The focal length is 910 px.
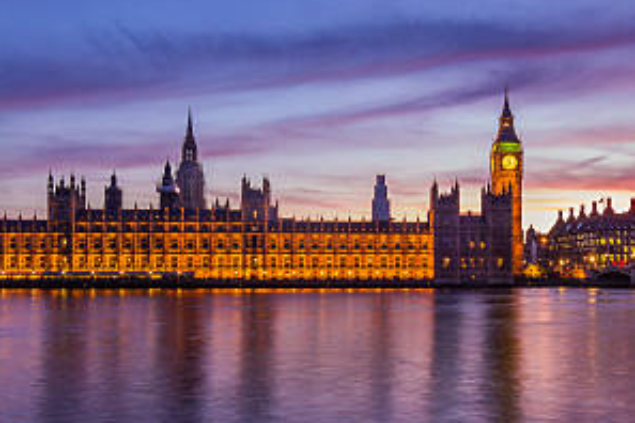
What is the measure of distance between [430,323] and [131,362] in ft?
90.4

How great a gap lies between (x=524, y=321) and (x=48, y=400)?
42247 mm

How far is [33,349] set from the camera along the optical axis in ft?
131

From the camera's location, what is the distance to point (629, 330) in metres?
51.3

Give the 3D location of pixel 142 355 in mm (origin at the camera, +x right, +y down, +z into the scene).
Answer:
(-6836, 5714, 36328)

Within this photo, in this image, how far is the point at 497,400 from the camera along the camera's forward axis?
23.3 m

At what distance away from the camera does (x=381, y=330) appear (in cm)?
5176

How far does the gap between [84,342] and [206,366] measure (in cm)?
1268

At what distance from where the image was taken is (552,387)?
2594 cm

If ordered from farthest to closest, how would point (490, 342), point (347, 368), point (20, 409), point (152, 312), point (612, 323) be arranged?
point (152, 312) → point (612, 323) → point (490, 342) → point (347, 368) → point (20, 409)

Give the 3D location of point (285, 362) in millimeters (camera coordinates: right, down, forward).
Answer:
(-1174, 5636, 33860)

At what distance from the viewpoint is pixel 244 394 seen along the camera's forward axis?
24994 millimetres

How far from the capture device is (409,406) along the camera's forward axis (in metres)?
22.3

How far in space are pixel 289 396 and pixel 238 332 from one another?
25.6m

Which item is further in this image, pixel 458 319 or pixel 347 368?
pixel 458 319

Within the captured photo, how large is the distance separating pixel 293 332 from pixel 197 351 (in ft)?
41.5

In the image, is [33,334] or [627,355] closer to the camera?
[627,355]

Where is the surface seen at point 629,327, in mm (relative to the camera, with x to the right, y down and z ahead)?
(18856, 7043, 53140)

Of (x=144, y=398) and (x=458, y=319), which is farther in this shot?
(x=458, y=319)

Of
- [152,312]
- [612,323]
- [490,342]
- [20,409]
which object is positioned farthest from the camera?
[152,312]

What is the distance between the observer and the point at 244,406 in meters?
22.6

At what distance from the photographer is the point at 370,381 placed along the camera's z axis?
27.7 meters

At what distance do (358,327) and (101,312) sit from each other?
85.4 feet
